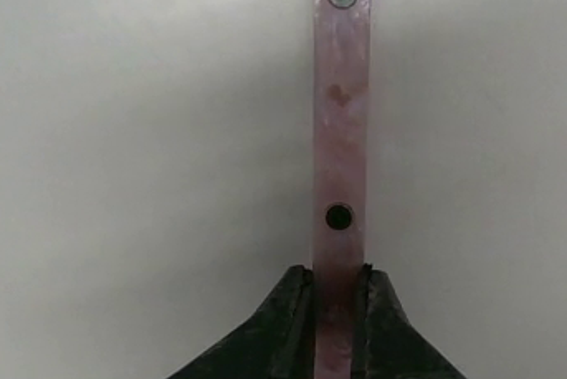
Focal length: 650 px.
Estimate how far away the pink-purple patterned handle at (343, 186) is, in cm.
14.6
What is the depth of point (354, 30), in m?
0.139
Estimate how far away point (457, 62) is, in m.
0.150
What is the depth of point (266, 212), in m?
0.157
